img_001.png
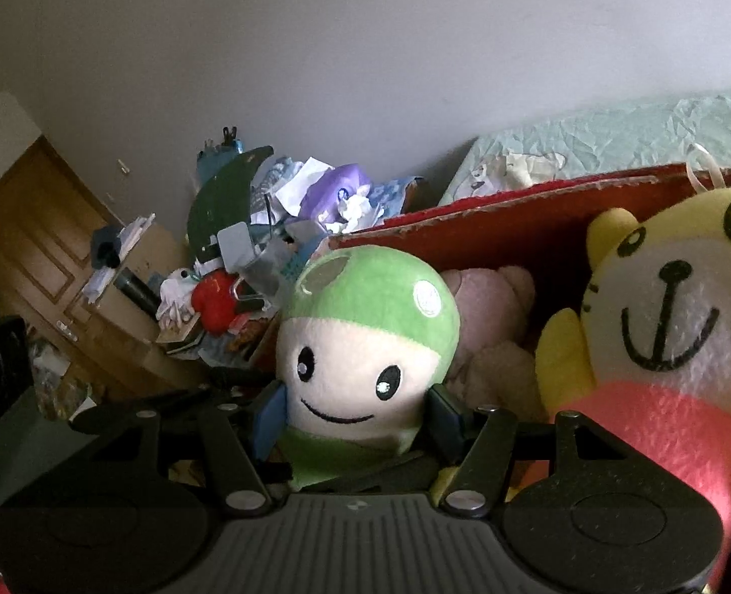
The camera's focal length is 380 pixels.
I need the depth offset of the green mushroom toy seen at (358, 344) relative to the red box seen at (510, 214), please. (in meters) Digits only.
-0.068
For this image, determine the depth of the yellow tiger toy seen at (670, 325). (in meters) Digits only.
0.086
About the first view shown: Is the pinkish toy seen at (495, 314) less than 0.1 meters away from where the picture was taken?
no
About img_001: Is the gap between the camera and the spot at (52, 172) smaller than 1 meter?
no
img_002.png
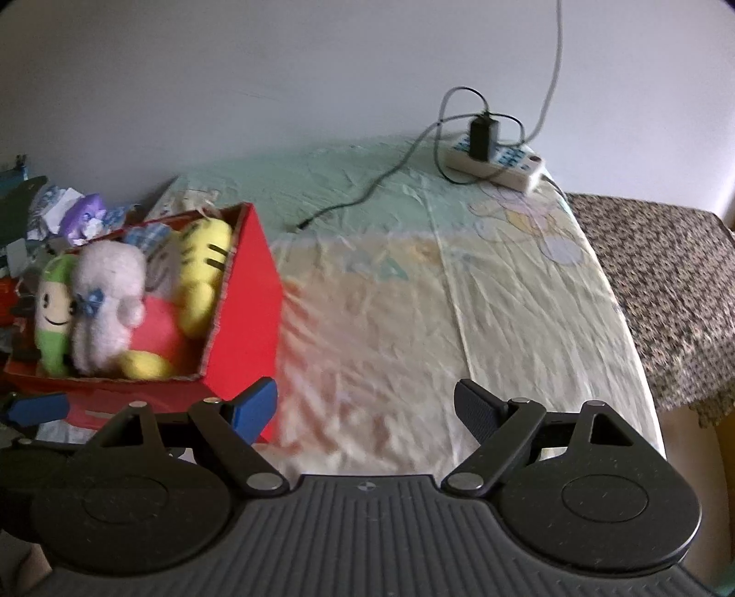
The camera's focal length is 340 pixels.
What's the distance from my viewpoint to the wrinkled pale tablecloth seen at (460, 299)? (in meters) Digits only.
0.359
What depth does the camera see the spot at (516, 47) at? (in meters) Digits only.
0.442
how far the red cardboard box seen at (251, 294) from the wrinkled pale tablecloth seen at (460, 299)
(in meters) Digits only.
0.213
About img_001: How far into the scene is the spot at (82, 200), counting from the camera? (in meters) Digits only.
1.822
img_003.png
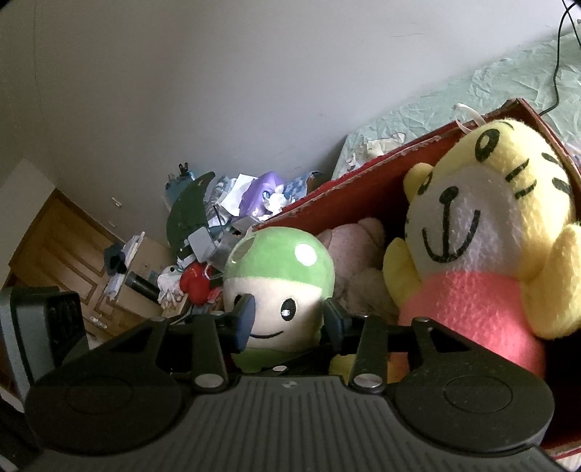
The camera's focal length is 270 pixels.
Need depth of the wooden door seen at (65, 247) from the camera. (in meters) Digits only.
1.789
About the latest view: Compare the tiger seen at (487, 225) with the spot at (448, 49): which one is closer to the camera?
tiger seen at (487, 225)
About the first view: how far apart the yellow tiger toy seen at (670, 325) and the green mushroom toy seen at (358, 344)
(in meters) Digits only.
0.102
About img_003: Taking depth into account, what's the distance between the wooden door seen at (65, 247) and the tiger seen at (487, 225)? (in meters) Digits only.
2.701
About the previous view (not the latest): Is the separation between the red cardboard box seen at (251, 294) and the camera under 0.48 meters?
yes
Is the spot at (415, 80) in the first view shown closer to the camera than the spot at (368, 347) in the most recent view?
no
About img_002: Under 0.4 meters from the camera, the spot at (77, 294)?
yes
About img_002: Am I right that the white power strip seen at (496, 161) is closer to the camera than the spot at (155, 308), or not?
no
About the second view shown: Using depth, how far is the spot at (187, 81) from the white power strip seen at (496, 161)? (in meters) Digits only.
0.586
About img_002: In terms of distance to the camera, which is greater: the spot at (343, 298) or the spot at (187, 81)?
spot at (187, 81)
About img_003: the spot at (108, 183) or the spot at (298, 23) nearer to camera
spot at (298, 23)
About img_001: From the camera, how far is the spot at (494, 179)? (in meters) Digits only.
0.451
